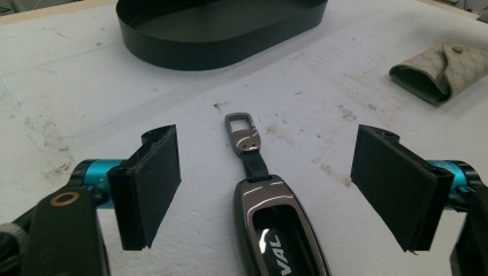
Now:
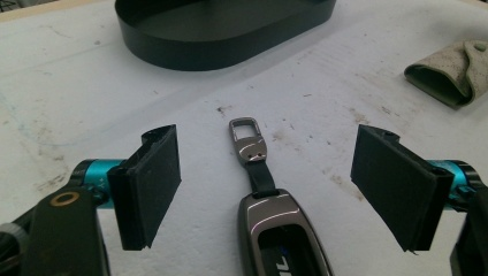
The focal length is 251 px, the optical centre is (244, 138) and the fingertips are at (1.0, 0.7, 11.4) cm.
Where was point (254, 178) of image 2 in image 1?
[249, 166]
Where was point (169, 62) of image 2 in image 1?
[168, 62]
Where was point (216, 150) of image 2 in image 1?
[213, 141]
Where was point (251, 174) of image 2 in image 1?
[246, 162]
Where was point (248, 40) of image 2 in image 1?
[242, 42]
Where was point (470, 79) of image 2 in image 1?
[448, 78]
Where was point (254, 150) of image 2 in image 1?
[249, 141]
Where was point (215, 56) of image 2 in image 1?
[212, 57]
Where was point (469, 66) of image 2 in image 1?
[447, 66]
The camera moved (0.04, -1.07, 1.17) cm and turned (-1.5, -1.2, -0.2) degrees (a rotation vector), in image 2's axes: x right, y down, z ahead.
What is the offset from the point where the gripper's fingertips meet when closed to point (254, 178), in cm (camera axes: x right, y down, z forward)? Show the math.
Match in image 1: (249, 166)
Lens distortion: small
Corrected for the turn = (249, 166) rotated by (1.5, 1.2, 0.2) degrees = (254, 159)
Parallax in y = 159 - 178 = -19 px
Pixels from centre = 159 - 138 = 21 px
Depth = (focal length × move down - pixels from centre × move ahead) / parallax = (251 × (-1.07) - 21 × 1.17) / (-19) = (-268.57 - 24.57) / (-19) = -293.14 / (-19) = 15.4 cm
Right of the camera = (x - centre x) × depth / focal length = (254 - 244) × 15.4 / 251 = 0.6 cm
Down from the camera = (y - centre y) × depth / focal length = (178 - 138) × 15.4 / 251 = 2.5 cm
Offset = (right, down, depth) - fingertips = (0.6, 2.5, 15.4) - (1.0, 0.7, 11.4) = (-0.4, 1.8, 4.0) cm
Between the fingers? no
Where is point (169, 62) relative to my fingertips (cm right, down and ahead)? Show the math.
Match in image 1: (168, 62)
Lens distortion: small
Corrected for the turn = (168, 62) rotated by (1.5, 1.2, 0.2) degrees = (173, 55)
Parallax in y = 55 - 62 = -7 px, too small to triangulate
Estimated depth ≈ 22.6 cm
Right of the camera = (x - centre x) × depth / focal length = (169 - 244) × 22.6 / 251 = -6.8 cm
Down from the camera = (y - centre y) × depth / focal length = (62 - 138) × 22.6 / 251 = -6.8 cm
Offset = (right, down, depth) - fingertips = (-6.8, -6.8, 22.6) - (1.0, 0.7, 11.4) = (-7.8, -7.5, 11.2) cm
Between the fingers? no
